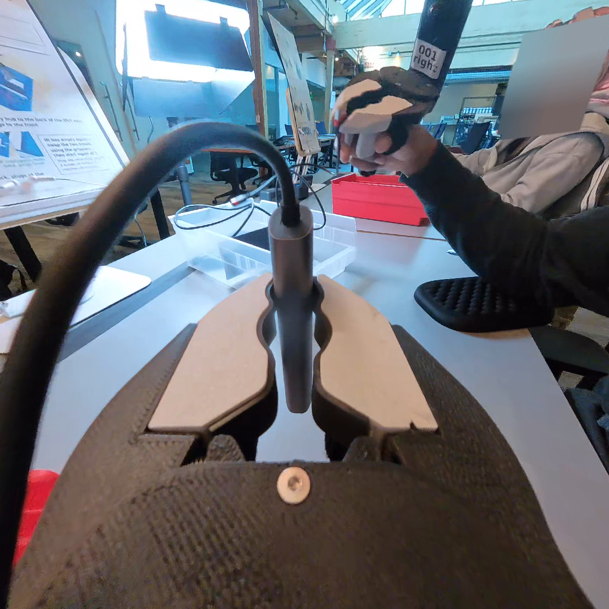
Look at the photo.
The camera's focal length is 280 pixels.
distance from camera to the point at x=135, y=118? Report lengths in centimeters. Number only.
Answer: 447.2
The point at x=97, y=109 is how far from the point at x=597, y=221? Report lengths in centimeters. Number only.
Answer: 74.1
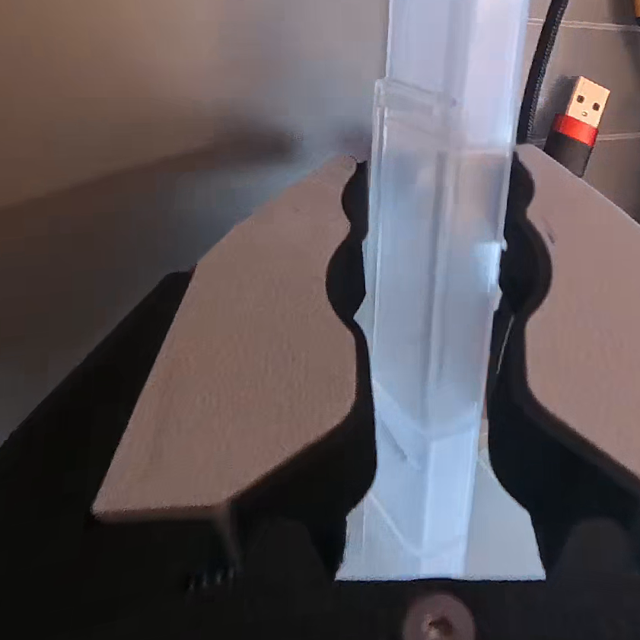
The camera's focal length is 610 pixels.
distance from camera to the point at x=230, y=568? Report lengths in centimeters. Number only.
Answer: 7.5
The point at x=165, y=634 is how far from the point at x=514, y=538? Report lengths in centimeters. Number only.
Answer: 17.7
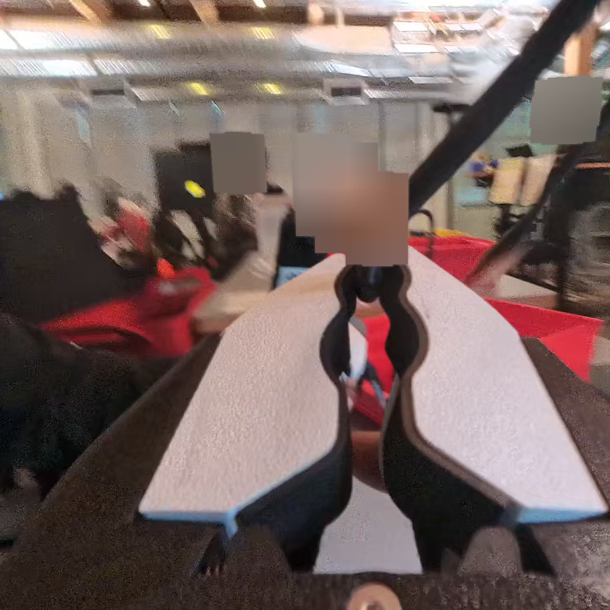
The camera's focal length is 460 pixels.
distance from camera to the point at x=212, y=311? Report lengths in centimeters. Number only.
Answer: 96.7
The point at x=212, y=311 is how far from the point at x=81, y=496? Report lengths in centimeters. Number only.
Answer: 90.7
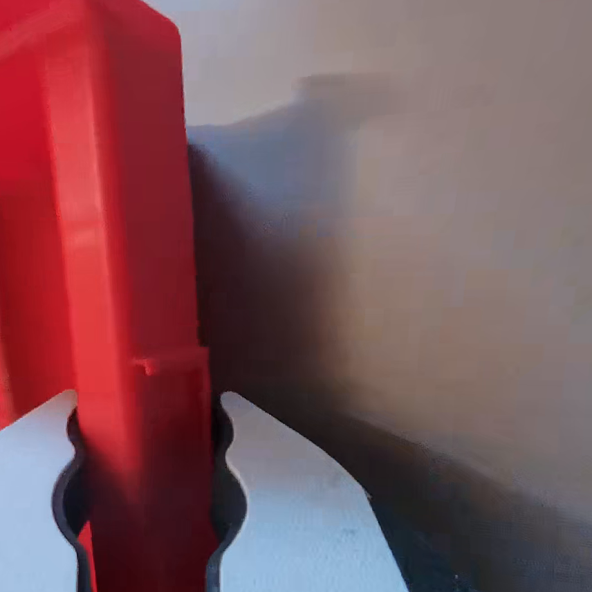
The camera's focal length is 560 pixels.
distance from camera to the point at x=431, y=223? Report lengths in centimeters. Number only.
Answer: 13.2
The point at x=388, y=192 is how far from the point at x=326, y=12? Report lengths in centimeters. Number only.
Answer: 4.0
